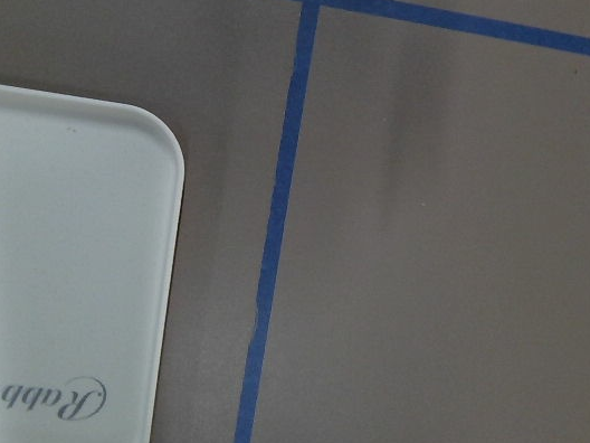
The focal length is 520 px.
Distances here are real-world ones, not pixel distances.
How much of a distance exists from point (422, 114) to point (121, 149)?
0.576 ft

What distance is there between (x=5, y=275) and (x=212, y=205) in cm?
12.5

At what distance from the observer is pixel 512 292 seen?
0.324 metres

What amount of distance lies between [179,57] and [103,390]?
19.9 cm

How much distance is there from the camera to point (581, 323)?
1.084 ft

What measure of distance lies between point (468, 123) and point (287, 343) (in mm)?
171

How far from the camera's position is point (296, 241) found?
306 mm

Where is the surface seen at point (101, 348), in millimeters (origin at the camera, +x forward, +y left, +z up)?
(299, 114, -74)

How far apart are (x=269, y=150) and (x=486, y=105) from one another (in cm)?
13.1

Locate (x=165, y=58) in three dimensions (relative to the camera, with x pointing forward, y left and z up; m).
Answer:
(0.288, 0.072, 0.091)

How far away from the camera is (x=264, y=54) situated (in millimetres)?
293

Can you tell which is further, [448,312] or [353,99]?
[448,312]

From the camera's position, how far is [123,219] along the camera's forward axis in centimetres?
29.3

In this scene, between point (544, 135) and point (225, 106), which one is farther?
point (544, 135)

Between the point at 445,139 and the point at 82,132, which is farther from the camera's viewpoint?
the point at 445,139

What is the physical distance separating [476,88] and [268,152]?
0.421 feet

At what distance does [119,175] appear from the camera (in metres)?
0.290

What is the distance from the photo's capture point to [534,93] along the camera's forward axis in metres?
0.311

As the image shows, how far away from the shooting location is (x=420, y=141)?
0.307 metres

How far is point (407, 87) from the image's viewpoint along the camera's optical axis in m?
0.303

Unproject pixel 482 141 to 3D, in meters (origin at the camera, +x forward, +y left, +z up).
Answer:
(0.311, -0.112, 0.048)
